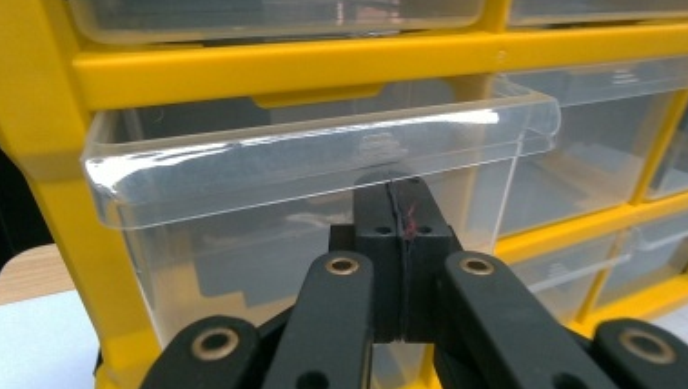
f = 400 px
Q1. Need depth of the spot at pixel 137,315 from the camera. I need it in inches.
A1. Around 4.7 in

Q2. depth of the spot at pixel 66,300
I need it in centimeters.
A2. Around 30.6 cm

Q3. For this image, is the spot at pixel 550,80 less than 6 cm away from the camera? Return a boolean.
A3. False

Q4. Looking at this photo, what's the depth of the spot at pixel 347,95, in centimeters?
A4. Around 11.6 cm

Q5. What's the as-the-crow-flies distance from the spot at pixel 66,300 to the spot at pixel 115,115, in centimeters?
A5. Around 28.2 cm

